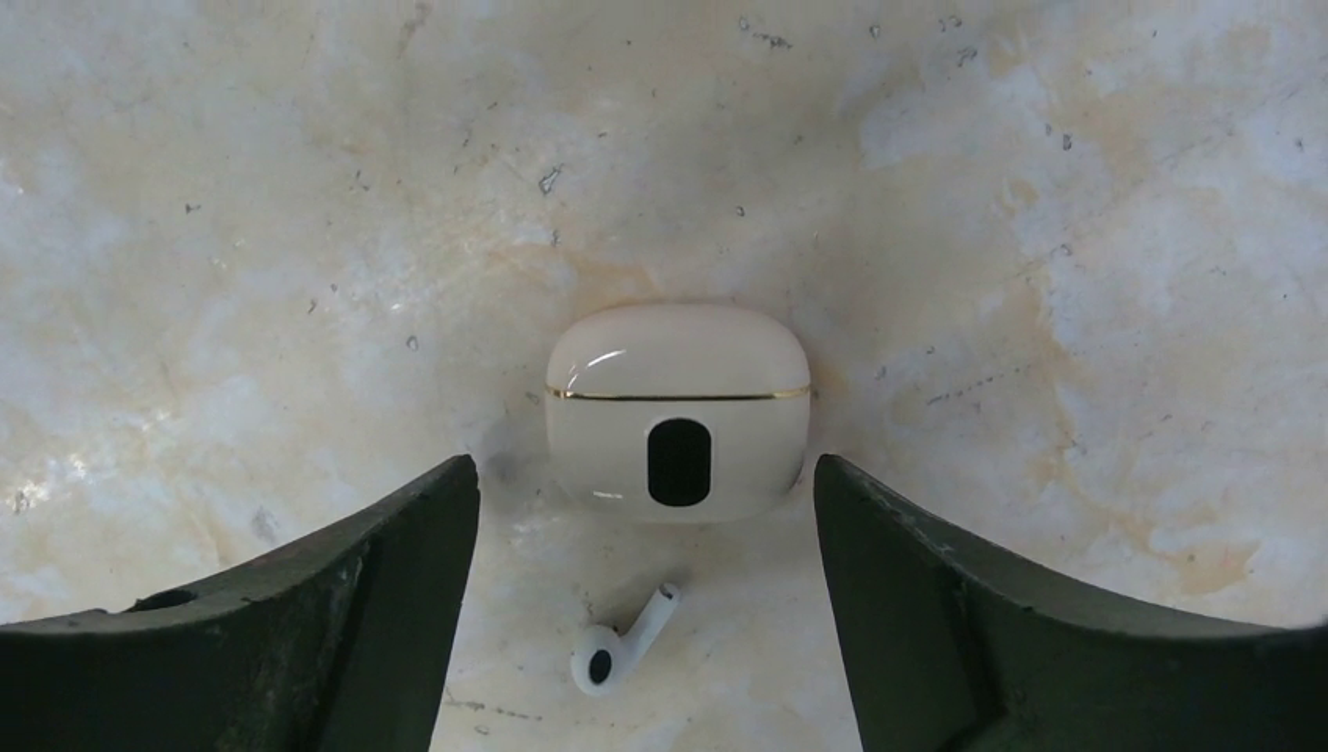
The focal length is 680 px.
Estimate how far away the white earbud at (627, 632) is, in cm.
15.7
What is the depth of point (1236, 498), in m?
0.162
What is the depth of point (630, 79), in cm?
13.6
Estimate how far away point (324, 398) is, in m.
0.152
